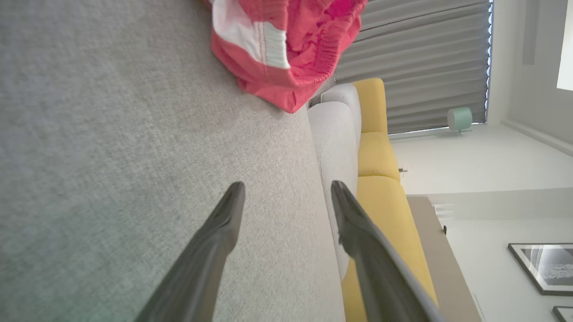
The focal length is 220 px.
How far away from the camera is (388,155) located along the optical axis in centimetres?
202.6

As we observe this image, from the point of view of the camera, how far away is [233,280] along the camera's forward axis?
15.4 centimetres

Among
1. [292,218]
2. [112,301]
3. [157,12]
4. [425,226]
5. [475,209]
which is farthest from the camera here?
[475,209]

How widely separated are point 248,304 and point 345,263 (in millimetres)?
740

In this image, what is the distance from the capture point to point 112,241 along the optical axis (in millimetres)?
91

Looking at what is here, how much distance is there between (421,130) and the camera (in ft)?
11.106

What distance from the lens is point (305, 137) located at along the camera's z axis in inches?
13.37

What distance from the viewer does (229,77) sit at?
168mm

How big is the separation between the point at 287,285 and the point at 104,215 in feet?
0.611

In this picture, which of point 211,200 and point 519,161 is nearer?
point 211,200

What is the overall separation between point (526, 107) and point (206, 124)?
12.868 ft

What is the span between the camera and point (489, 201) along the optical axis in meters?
1.689

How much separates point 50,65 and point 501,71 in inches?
164.09

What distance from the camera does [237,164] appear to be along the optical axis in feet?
0.552

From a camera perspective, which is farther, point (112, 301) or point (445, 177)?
point (445, 177)

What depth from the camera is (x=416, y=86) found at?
10.375 feet

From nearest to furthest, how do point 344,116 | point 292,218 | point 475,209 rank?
point 292,218, point 344,116, point 475,209

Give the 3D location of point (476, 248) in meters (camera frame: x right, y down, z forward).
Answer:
(1.378, 0.569, 1.536)

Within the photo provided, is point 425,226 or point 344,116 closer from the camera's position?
point 344,116

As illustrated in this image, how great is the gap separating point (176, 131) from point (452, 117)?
3542 millimetres

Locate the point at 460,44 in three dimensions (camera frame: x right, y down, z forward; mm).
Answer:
(2321, -1683, 2808)

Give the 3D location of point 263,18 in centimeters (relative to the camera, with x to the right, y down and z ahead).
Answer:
(-1.2, -7.7, 10.9)

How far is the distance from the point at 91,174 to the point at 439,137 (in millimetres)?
3675
